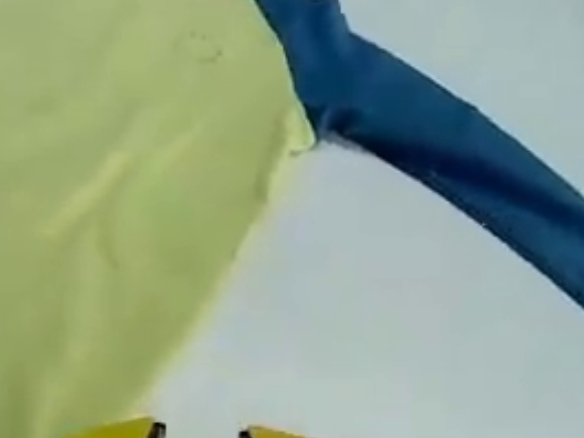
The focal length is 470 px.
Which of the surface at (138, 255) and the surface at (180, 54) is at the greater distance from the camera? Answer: surface at (180, 54)
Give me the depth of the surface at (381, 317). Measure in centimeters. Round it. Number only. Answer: 21
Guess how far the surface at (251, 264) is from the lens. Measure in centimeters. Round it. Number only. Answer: 21
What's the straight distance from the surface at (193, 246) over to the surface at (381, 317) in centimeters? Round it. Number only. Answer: 9
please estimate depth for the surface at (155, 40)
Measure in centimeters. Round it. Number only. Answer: 28
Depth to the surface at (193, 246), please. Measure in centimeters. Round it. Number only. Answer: 20
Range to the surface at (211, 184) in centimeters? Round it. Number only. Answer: 22
